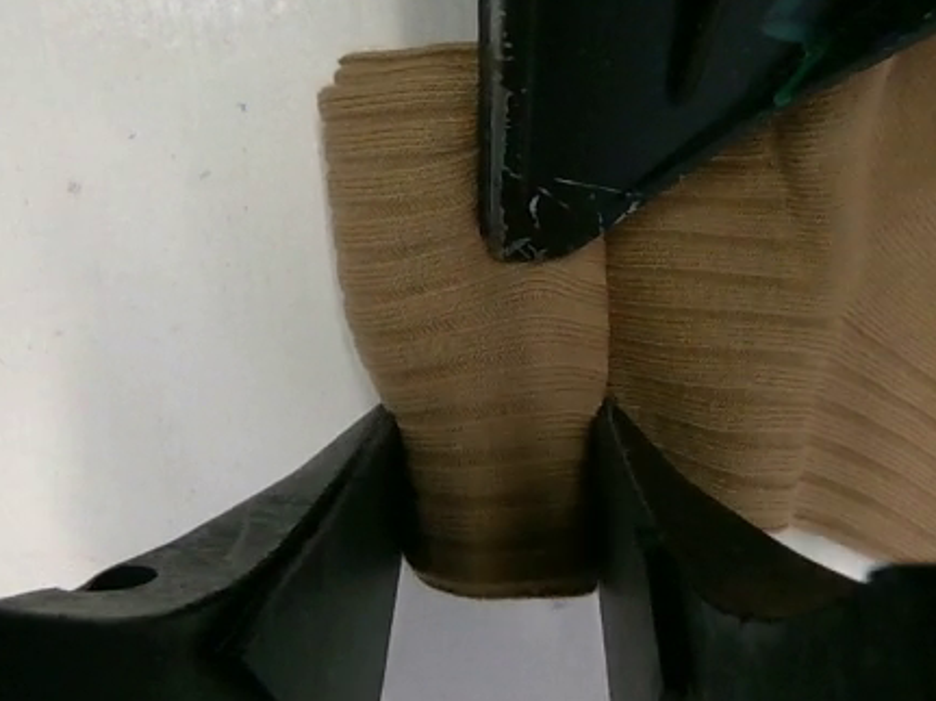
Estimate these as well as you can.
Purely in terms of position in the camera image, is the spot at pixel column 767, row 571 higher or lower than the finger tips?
lower
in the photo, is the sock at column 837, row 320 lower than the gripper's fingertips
no
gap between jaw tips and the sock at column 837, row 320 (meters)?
0.060 meters
